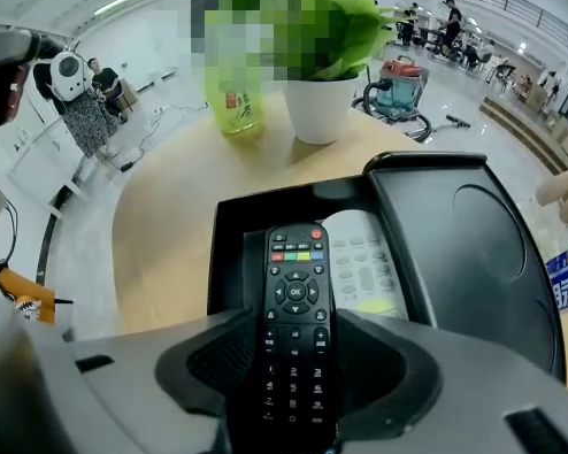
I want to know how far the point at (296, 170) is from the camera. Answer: Approx. 22.7 centimeters.
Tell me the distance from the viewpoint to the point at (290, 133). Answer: Approx. 27.4 centimeters.
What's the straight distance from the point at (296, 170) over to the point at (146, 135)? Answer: Approx. 216.2 centimeters.
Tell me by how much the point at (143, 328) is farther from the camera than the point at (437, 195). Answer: Approx. 4.7 centimeters.
